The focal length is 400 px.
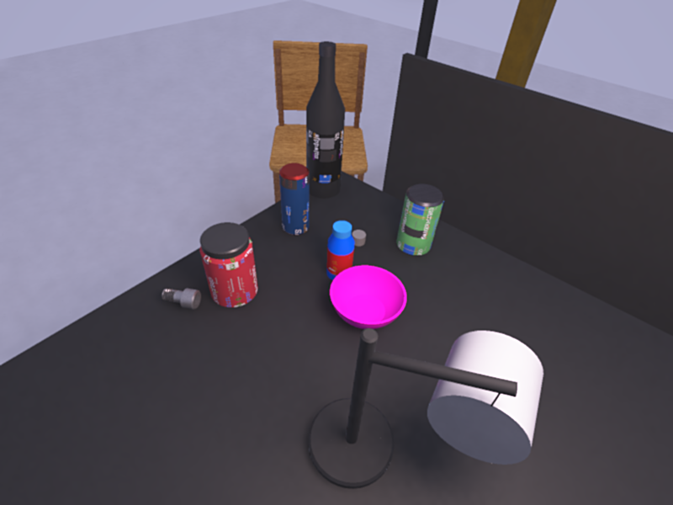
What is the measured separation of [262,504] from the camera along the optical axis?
45.4 centimetres

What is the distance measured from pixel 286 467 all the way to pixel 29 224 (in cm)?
226.6

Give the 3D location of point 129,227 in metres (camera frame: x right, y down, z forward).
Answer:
(-1.088, -0.130, 2.115)

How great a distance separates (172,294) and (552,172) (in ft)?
2.682

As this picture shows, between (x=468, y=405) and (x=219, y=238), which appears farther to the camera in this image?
(x=219, y=238)

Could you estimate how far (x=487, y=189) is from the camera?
1020mm

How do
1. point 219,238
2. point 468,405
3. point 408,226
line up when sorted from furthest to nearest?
point 408,226, point 219,238, point 468,405

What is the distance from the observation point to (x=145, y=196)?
231.6 cm

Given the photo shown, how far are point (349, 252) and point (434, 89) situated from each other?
54.8 cm

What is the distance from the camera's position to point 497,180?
3.246 ft

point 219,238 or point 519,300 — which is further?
point 519,300

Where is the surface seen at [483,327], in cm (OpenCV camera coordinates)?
(23.5, 12.1, 64.7)

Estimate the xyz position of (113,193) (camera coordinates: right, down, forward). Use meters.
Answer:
(-1.283, -0.342, 2.325)

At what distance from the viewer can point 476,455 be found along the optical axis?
1.225 ft

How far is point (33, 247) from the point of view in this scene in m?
1.980

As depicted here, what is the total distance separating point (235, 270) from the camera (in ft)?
1.948

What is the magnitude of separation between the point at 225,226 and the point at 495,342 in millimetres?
412

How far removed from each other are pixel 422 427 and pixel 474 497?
9.4 cm

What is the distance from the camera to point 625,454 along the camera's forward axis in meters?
0.513

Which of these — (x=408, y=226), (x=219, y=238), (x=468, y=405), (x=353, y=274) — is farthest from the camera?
(x=408, y=226)

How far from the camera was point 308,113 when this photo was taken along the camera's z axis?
0.767 meters

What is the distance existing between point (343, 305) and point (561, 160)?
0.592m
